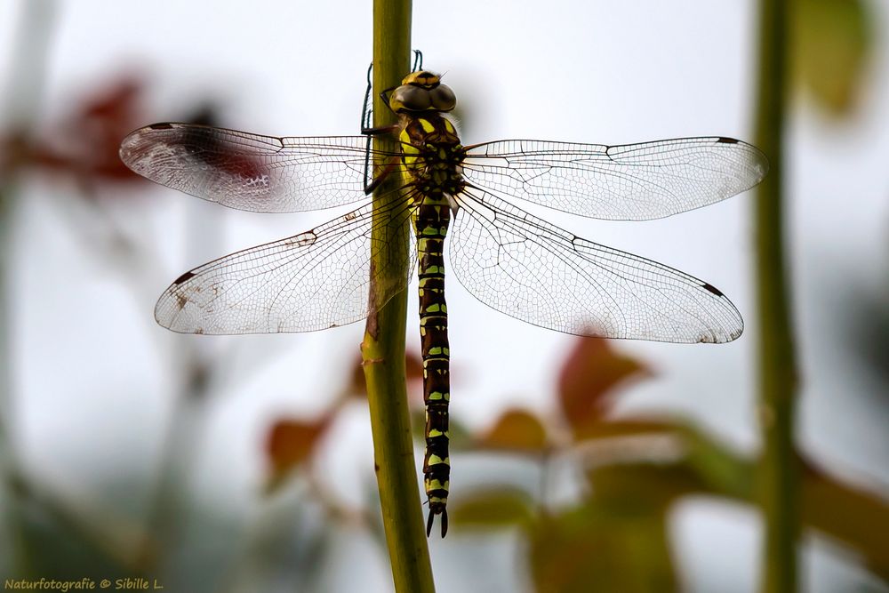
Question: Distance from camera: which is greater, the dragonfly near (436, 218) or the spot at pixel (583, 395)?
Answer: the spot at pixel (583, 395)

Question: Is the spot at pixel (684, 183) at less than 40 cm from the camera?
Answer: yes

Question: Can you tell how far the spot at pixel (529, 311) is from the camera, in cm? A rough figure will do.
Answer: 21 cm

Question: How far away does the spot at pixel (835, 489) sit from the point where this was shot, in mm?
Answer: 207 mm

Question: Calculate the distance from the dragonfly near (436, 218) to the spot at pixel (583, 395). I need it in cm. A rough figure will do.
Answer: 5 cm

